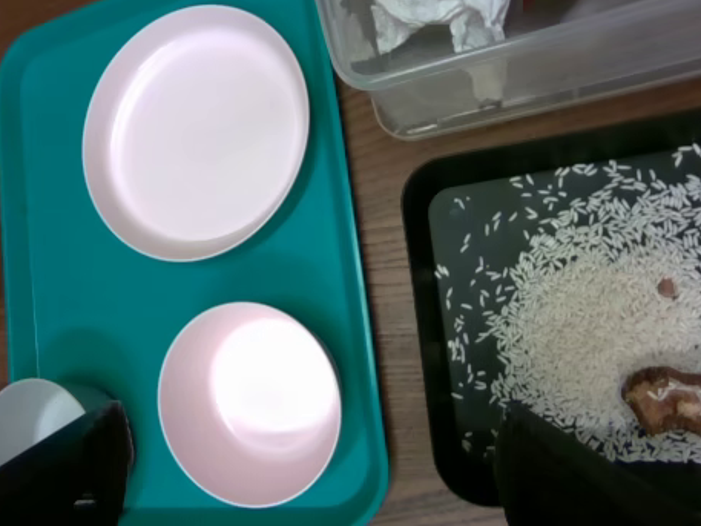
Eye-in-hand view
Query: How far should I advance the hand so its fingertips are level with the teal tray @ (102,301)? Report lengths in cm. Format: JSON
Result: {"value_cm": 26.8}
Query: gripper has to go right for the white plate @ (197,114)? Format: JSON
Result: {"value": false}
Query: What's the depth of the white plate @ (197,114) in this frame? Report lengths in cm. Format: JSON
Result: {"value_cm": 37.2}
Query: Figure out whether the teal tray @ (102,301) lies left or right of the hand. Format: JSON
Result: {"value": "left"}
